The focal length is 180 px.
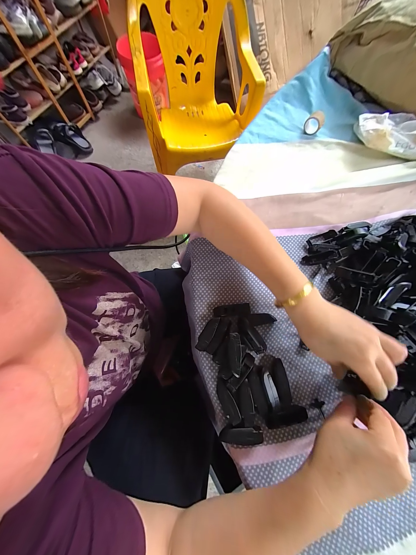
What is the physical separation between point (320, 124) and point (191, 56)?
111.6cm

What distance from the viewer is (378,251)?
0.928ft

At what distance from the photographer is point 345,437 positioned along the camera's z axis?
0.193m

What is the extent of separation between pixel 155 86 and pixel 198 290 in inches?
76.76

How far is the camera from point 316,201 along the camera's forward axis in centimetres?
34.6

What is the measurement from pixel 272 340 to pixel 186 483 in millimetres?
280

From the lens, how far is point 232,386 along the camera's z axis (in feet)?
0.822

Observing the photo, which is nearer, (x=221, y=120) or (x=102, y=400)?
(x=102, y=400)

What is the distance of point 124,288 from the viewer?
10.84 inches

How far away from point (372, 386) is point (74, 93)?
2.375m

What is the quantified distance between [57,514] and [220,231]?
1.052 feet

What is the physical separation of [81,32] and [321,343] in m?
2.738

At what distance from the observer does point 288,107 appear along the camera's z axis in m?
0.435

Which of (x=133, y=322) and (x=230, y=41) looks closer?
(x=133, y=322)

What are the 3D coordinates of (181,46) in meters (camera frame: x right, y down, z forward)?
(-0.140, -1.208, 0.956)

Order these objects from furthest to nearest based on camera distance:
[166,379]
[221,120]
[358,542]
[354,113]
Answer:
[221,120] > [166,379] > [354,113] > [358,542]

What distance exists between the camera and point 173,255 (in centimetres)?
117.9

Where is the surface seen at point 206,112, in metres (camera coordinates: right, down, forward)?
(-0.009, -1.023, 1.134)

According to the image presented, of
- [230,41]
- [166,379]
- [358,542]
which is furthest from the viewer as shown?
[230,41]

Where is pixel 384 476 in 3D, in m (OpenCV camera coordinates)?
(0.165, 0.185, 0.171)

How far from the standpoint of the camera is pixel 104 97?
1.677 metres

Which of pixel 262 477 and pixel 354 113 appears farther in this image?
pixel 354 113

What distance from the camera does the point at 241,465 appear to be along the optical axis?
23.9 cm
